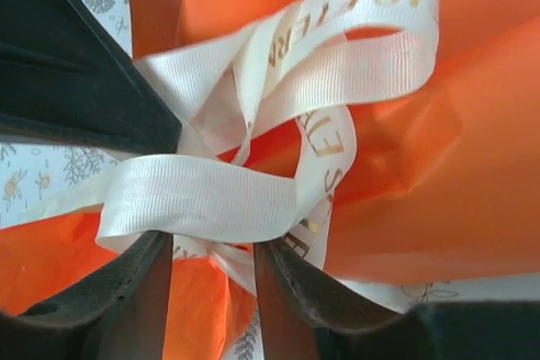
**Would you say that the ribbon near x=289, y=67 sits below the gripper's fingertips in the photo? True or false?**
False

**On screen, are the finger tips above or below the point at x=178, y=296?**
Above

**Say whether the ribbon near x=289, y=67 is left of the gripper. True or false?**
False

